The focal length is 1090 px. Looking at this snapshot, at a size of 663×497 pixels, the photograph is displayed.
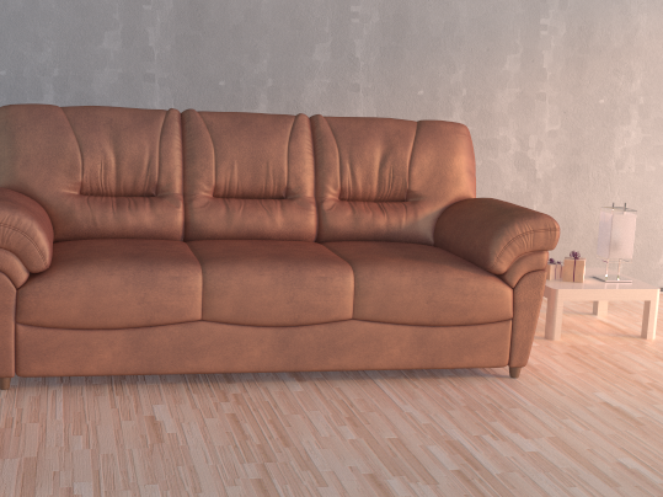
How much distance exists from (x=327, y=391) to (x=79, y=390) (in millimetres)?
884

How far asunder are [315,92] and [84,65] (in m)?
1.16

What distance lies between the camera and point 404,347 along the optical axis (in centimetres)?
411

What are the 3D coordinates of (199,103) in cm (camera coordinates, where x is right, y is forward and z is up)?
(-66, 551, 72)

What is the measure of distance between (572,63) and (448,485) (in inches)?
136

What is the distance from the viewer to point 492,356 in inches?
165

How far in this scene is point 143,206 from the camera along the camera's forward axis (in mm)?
4416

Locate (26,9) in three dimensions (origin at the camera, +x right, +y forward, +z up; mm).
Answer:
(-1451, 5248, 1137)

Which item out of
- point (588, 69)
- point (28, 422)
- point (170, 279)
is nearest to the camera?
point (28, 422)

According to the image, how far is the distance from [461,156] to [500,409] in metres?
1.38

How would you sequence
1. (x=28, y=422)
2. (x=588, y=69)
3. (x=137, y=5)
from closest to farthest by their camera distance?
(x=28, y=422), (x=137, y=5), (x=588, y=69)

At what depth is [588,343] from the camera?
4.91 metres

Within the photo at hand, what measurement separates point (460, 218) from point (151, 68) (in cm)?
184

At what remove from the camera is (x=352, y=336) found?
13.3 feet

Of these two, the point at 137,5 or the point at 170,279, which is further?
the point at 137,5

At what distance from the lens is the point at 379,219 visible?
4619mm

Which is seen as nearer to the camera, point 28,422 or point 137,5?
point 28,422

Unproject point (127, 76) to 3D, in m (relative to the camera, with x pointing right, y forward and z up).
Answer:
(-1.00, 5.41, 0.84)

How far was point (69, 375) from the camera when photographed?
3.83 metres

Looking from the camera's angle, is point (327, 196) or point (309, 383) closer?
point (309, 383)

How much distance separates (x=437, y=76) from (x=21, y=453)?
3.33 metres

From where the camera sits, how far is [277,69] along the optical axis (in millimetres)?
5576

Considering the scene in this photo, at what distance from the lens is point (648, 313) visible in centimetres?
504
